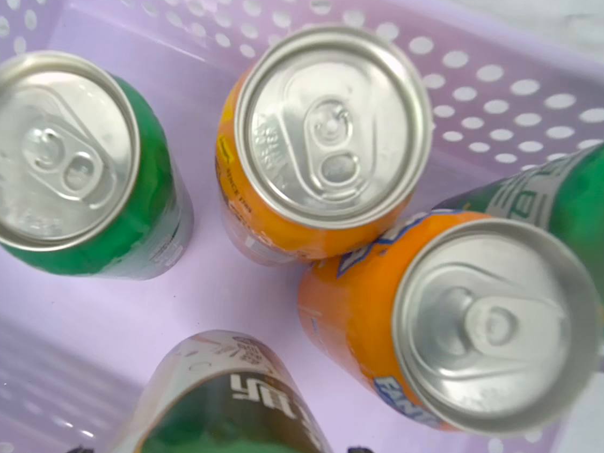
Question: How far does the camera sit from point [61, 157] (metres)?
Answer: 0.093

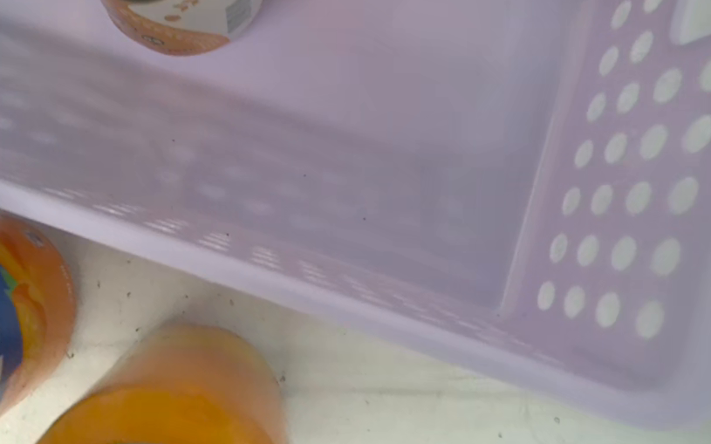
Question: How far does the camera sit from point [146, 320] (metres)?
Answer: 0.212

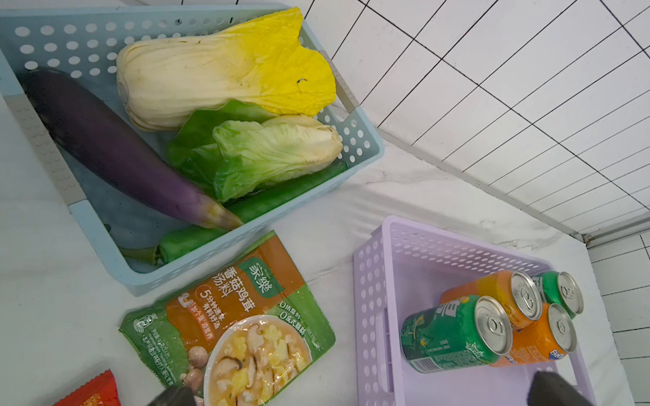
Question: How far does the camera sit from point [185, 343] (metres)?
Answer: 0.281

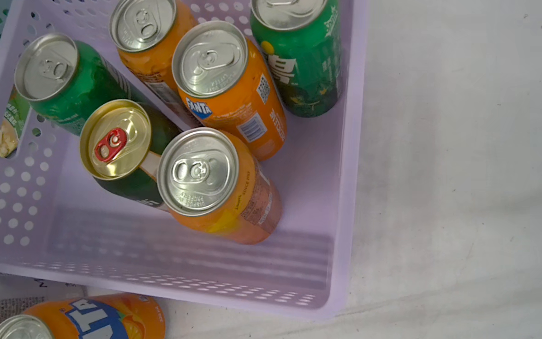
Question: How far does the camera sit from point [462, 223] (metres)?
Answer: 0.254

